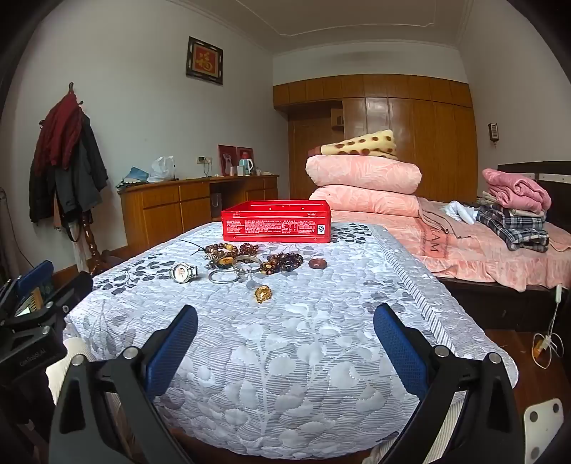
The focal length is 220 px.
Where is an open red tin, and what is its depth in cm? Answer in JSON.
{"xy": [276, 221], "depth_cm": 46.6}
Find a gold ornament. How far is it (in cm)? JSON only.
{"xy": [262, 293], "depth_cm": 26.0}
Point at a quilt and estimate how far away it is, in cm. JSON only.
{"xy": [286, 357], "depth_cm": 16.0}
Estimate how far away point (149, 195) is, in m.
1.477
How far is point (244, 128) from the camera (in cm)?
307.0
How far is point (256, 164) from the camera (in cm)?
347.9
